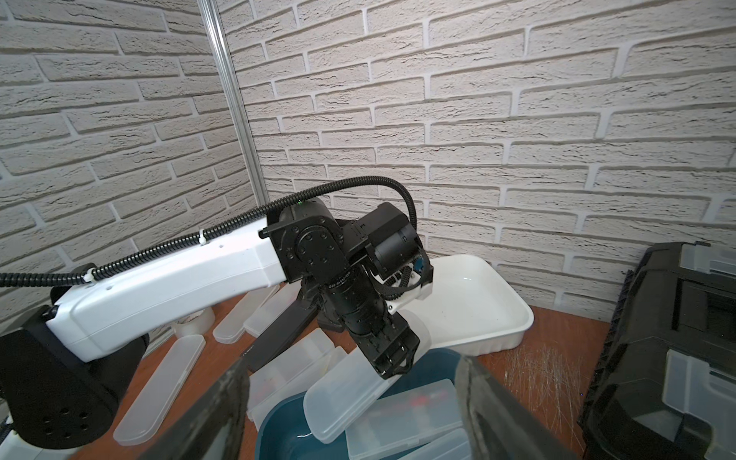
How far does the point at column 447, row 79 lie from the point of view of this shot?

about 53.8 centimeters

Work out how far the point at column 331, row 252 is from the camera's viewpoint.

about 24.1 centimeters

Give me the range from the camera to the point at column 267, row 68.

about 75.6 centimeters

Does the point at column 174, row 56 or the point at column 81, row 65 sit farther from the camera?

the point at column 174, row 56

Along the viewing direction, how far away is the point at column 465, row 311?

about 60.7 centimeters

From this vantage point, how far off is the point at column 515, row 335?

about 48.7 centimeters

